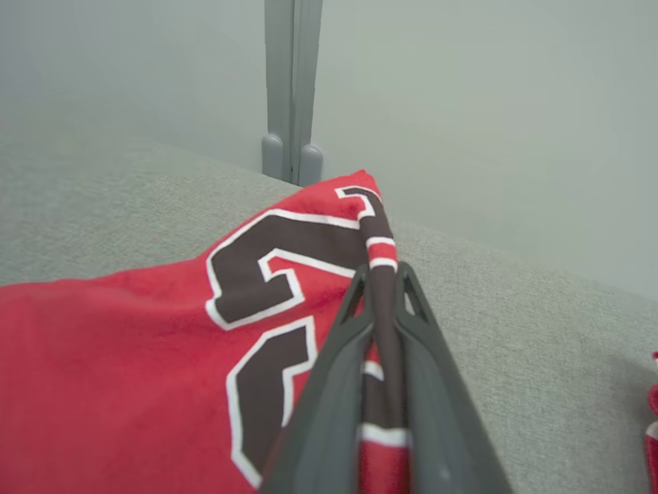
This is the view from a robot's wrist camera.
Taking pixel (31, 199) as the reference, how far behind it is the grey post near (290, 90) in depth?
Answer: That's about 29.0 cm.
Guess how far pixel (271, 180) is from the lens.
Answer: Estimated at 32.2 cm.
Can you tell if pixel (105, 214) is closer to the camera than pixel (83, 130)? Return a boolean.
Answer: True
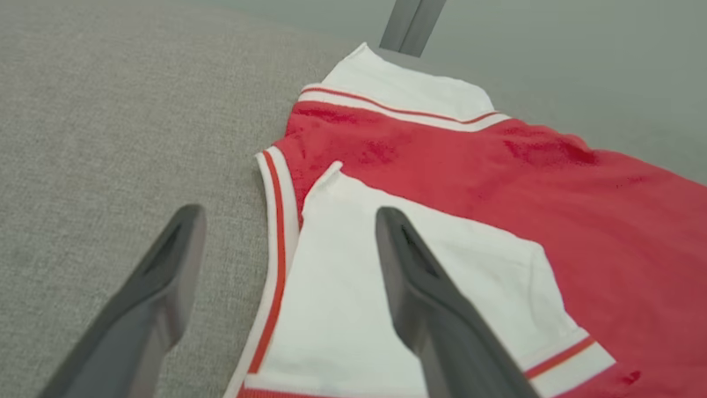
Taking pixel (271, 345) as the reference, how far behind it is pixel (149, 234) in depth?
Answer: That's about 3.2 cm.
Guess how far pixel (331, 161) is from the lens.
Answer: Estimated at 23.5 cm.
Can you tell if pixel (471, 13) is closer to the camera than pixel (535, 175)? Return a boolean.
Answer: False
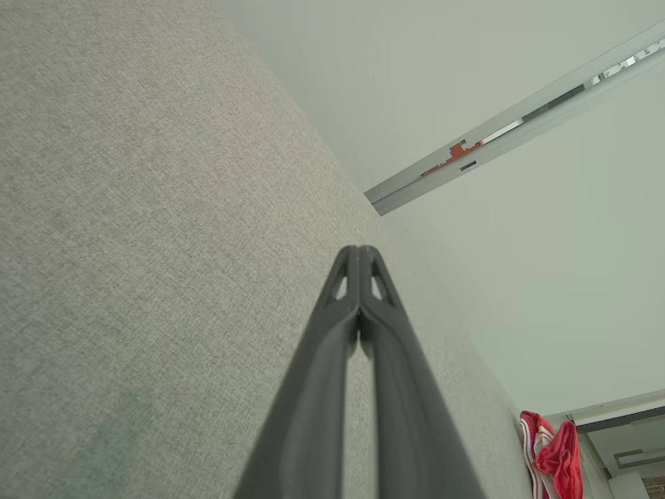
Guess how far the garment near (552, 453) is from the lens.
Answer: Estimated at 52.1 cm.
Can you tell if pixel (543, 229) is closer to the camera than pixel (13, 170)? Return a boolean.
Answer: False
